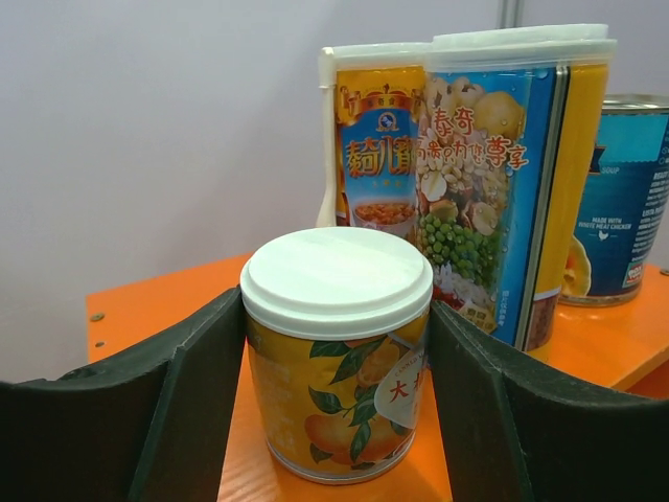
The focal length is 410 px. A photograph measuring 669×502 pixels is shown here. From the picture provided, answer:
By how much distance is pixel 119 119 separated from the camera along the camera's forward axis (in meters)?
0.476

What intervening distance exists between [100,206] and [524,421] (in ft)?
1.779

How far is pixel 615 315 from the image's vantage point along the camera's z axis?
0.761ft

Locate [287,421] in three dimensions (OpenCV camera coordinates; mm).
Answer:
(-18, 57, 138)

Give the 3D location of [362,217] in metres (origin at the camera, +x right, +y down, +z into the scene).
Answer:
(0.013, -0.023, 0.246)

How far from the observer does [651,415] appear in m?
0.042

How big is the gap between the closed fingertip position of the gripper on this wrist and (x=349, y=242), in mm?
24

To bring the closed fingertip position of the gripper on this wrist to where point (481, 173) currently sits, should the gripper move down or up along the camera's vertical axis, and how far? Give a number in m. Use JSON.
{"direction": "up", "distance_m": 0.048}

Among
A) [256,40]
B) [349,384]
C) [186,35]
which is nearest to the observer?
[349,384]

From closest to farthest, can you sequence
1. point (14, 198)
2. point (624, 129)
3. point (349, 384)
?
point (349, 384)
point (624, 129)
point (14, 198)

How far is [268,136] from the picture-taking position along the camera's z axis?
579 millimetres

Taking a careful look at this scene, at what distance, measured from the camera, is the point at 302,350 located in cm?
11.9

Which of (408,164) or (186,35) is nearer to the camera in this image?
(408,164)

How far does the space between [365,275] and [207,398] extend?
0.058 m

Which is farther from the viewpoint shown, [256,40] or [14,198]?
[256,40]

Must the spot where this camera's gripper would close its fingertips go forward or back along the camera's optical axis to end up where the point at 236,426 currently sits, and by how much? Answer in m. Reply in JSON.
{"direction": "forward", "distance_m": 0.023}

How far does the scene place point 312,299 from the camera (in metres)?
0.118

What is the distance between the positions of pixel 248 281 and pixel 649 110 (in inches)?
7.99

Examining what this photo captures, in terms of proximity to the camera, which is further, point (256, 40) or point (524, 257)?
point (256, 40)

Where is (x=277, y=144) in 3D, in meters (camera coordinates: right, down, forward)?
(-0.092, -0.159, 0.591)

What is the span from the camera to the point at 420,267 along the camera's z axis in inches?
5.33

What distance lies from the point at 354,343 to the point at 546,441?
0.206 feet

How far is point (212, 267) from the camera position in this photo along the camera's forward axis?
0.312 m

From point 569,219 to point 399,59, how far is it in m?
0.117

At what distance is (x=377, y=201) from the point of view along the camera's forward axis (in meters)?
0.237

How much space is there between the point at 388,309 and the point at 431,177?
72 mm

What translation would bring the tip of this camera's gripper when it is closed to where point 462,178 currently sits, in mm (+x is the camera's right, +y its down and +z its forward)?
(47, -48, 7)
